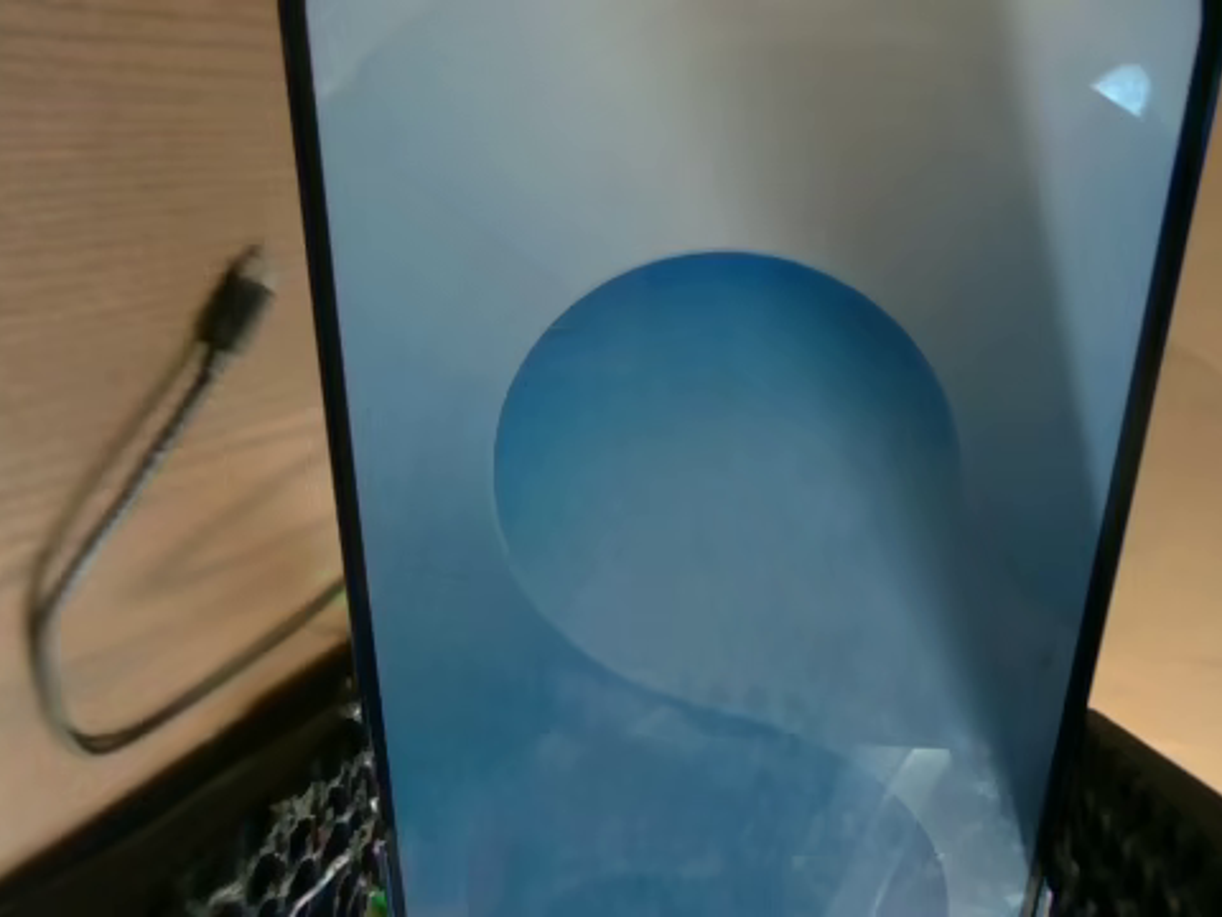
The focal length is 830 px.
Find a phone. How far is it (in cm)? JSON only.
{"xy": [744, 245], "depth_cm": 6.6}
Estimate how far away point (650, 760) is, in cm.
8.3
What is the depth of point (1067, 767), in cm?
8.4
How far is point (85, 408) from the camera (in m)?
0.226
